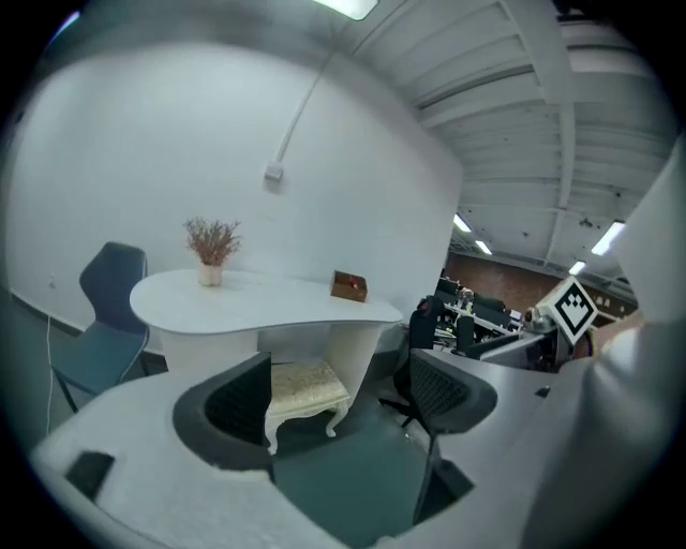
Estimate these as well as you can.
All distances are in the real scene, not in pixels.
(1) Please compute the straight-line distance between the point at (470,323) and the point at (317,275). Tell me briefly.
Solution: Around 5.8ft, point to point.
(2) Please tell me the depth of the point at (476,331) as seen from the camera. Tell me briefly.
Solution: It's roughly 9.3ft from the lens.
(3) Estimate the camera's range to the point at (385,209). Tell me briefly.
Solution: Roughly 4.1ft.
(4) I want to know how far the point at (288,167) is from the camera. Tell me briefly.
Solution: About 2.8ft.
